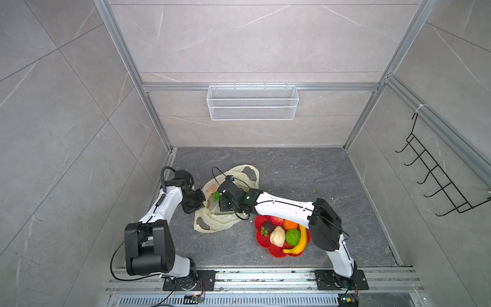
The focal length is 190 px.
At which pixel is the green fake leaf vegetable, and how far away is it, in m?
(293, 235), 0.805 m
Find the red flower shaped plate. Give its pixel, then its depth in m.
(265, 242), 0.835 m
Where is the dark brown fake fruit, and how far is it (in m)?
(269, 226), 0.840 m
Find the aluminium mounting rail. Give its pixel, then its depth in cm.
(267, 287), 74.2 cm
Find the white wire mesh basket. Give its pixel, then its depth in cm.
(222, 105), 95.2 cm
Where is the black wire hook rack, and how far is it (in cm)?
(458, 204), 60.2 cm
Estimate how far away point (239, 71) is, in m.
0.886
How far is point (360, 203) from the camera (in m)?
0.981
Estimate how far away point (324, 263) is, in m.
0.797
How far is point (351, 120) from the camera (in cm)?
110.1
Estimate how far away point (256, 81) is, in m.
0.921
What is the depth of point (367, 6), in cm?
70.6
